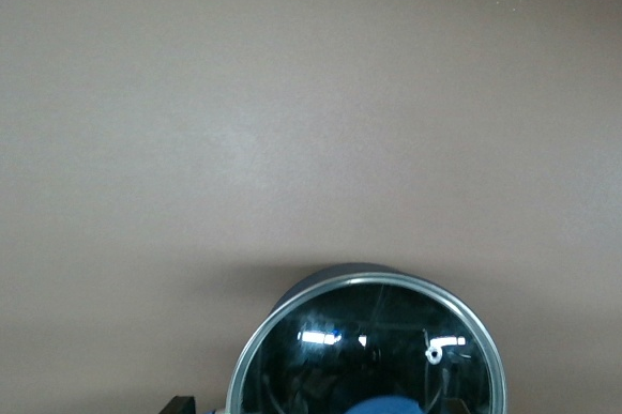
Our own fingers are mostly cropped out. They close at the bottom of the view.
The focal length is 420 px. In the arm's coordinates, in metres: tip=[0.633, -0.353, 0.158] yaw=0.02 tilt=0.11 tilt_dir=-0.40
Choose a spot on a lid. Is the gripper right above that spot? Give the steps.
Lid: pixel (360, 336)
Where the gripper would land: (312, 321)
Error right in the picture ~ 0.033 m
Error up in the picture ~ -0.014 m
Picture right, in the arm's axes = (cos(yaw), sin(yaw)) = (cos(0.02), sin(0.02)) = (1.000, 0.020)
Picture up, in the arm's axes = (-sin(yaw), cos(yaw)) = (-0.020, 1.000)
Move = error right * picture right + error up * picture up = 0.033 * (1.000, 0.020) + (-0.014) * (-0.020, 1.000) = (0.033, -0.013) m
New position = tip + move = (0.633, -0.353) + (0.033, -0.013) = (0.666, -0.366) m
Length of the move = sqrt(0.033**2 + (-0.013)**2) = 0.035 m
Lined up (within 0.02 m)? 0.035 >= 0.02, so no
